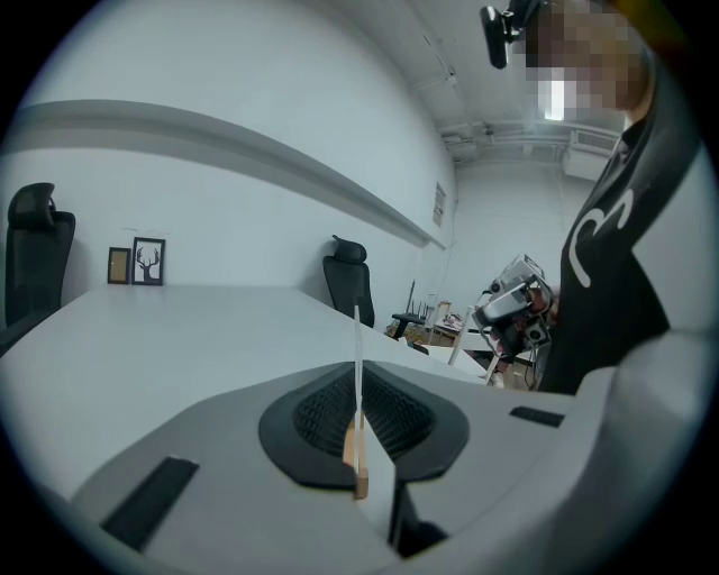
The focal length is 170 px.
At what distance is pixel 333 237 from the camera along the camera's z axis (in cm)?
102.6

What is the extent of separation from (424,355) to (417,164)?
1.714 metres

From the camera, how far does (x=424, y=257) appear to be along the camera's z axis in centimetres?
207.1

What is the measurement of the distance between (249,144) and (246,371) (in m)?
0.922

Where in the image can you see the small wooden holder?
(355, 454)

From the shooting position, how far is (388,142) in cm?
105.7

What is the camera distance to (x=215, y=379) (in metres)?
0.209

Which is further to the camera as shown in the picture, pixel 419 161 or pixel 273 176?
pixel 419 161

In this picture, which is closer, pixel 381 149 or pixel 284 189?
pixel 284 189

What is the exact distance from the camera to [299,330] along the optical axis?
0.458 m

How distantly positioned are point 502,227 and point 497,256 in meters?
0.424

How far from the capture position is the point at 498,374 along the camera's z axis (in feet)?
4.246

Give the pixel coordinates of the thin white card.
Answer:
(357, 332)

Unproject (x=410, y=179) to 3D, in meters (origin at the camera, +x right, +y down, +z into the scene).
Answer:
(0.479, -0.952, 1.342)

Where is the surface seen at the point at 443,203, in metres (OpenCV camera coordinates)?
(1.139, -1.077, 1.983)

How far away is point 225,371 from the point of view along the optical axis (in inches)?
9.25

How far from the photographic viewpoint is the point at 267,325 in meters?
0.445

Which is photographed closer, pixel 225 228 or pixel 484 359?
pixel 225 228

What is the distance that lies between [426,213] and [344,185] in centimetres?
107.7
